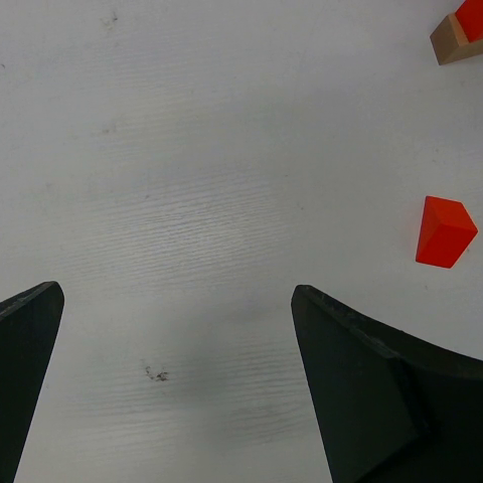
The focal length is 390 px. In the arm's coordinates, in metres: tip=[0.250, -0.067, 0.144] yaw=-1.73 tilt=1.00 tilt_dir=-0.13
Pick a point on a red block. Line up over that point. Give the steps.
Red block: pixel (449, 230)
Where the gripper would land: (192, 294)
Error right in the picture: about 0.169 m
Error up in the picture: about 0.040 m
Picture right, in the arm's axes = (cos(yaw), sin(yaw)) = (cos(-1.73), sin(-1.73)) = (-0.159, -0.987)
Picture up, in the arm's axes = (-sin(yaw), cos(yaw)) = (0.987, -0.159)
Move = error right * picture right + error up * picture up = 0.169 * (-0.159, -0.987) + 0.040 * (0.987, -0.159) = (0.013, -0.173) m
Target = tip + move = (0.250, -0.067) + (0.013, -0.173) = (0.263, -0.240) m
Length of the move = sqrt(0.013^2 + (-0.173)^2) = 0.173 m
Already lined up (within 0.02 m)? 0.173 >= 0.02, so no
